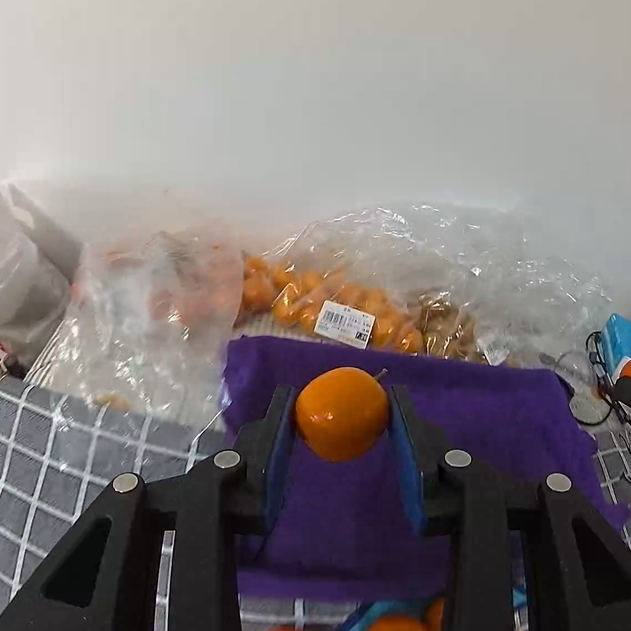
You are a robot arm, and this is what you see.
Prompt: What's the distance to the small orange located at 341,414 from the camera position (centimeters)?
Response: 10.4 cm

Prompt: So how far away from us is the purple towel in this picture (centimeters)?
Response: 20.2 cm

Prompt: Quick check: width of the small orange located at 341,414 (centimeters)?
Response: 3.1 cm

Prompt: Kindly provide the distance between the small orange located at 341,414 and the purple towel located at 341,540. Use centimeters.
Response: 16.4 cm

